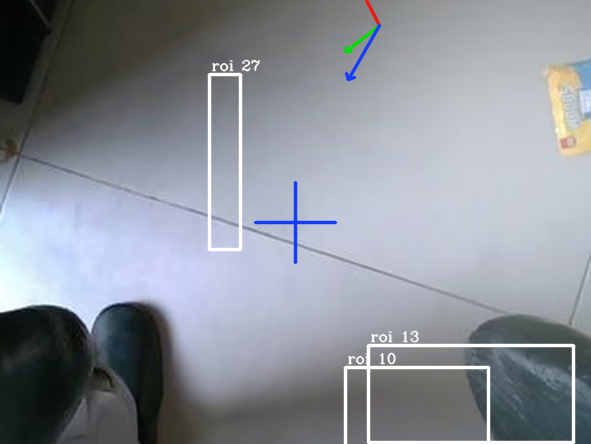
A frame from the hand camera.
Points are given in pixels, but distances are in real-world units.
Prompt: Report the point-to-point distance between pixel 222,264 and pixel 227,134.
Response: 0.131 meters.

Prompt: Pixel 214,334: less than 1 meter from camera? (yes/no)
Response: Yes.

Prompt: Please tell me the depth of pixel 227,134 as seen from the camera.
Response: 0.633 meters.

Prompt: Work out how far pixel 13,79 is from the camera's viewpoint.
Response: 0.604 meters.

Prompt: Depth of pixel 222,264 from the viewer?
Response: 0.623 meters.

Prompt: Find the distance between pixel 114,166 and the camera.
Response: 0.623 meters.

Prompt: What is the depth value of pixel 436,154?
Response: 0.648 meters.

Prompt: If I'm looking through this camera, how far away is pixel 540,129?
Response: 0.666 meters.

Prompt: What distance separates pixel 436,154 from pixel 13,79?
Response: 0.426 meters.

